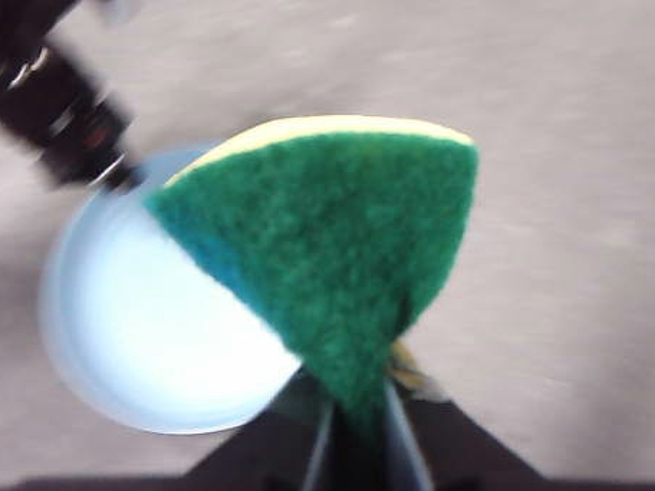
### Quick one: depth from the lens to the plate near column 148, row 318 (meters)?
0.476 meters

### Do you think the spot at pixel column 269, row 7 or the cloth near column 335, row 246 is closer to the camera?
the cloth near column 335, row 246

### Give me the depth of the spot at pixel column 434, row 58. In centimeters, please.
63.8 centimeters

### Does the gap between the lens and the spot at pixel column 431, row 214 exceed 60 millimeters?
yes

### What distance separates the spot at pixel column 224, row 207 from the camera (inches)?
3.9 inches

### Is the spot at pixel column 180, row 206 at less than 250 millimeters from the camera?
yes

